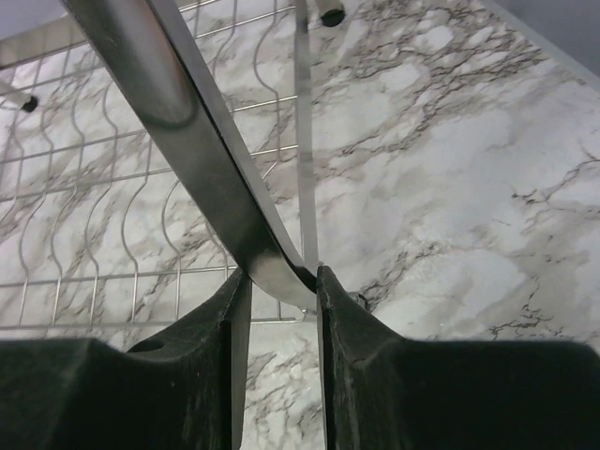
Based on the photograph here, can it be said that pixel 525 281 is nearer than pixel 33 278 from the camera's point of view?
Yes

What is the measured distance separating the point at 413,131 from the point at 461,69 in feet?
0.203

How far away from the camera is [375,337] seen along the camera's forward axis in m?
0.078

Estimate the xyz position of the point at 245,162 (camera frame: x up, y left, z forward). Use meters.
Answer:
(0.018, 0.016, 0.104)

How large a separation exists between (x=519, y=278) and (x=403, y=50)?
0.202 m

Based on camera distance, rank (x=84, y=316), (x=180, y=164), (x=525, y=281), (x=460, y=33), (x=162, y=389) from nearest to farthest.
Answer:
(x=162, y=389), (x=180, y=164), (x=525, y=281), (x=460, y=33), (x=84, y=316)

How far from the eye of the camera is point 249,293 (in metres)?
0.114

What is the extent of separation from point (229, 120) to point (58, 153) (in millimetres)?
406

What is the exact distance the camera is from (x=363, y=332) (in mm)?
82

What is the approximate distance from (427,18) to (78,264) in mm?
393

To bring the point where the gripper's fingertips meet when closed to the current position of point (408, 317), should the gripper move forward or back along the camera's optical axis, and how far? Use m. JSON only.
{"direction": "forward", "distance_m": 0.104}

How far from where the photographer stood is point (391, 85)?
0.300m

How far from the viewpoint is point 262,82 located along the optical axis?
343 millimetres

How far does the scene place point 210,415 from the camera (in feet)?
0.226

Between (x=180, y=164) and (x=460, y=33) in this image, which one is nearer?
(x=180, y=164)

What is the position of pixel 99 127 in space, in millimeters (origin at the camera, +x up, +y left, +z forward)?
(110, 223, 399)

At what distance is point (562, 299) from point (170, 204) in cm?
31.6

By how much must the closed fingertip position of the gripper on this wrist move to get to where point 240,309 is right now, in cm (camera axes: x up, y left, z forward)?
(-0.3, 1.1, -4.9)

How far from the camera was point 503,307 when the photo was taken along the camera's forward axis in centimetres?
23.6

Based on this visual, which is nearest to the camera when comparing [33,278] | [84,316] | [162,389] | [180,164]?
[162,389]

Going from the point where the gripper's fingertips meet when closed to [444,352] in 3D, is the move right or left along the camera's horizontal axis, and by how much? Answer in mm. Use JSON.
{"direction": "right", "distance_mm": 19}

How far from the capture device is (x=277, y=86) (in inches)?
13.27

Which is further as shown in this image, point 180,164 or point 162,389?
point 180,164

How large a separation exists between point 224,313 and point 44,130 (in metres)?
0.457

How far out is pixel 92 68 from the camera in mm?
427

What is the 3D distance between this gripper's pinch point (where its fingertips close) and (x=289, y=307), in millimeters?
139

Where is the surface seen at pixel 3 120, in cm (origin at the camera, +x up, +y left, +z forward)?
(13.5, 37.8, 45.8)
